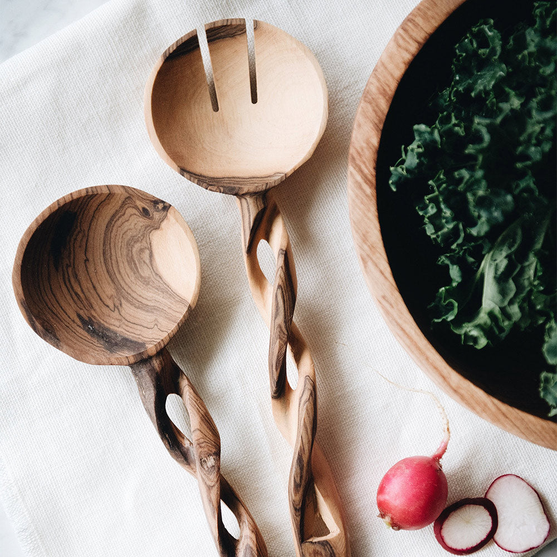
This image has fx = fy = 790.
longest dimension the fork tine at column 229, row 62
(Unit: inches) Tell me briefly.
around 1.3 in
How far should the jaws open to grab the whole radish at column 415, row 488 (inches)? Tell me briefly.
Roughly 0.9 in.
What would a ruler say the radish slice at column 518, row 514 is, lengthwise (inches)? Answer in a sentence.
I'd guess 1.2 in.
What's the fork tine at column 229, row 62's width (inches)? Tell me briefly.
Approximately 0.5 in.
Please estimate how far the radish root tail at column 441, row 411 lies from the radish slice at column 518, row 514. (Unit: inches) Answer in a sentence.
It's about 1.8 in.
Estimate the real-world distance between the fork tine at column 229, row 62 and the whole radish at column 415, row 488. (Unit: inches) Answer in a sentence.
It's about 6.6 in.
